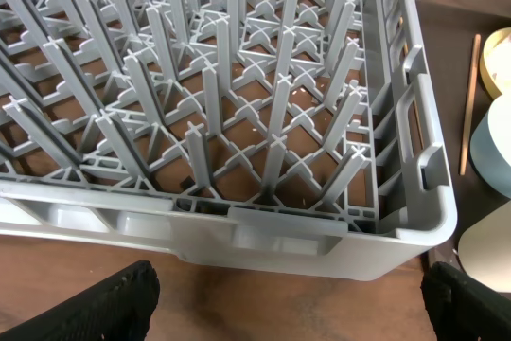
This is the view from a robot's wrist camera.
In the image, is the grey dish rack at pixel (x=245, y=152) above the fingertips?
yes
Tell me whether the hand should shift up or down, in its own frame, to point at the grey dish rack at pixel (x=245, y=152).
down
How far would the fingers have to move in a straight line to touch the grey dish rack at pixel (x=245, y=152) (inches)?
7.3 in
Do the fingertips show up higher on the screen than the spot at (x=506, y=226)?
no
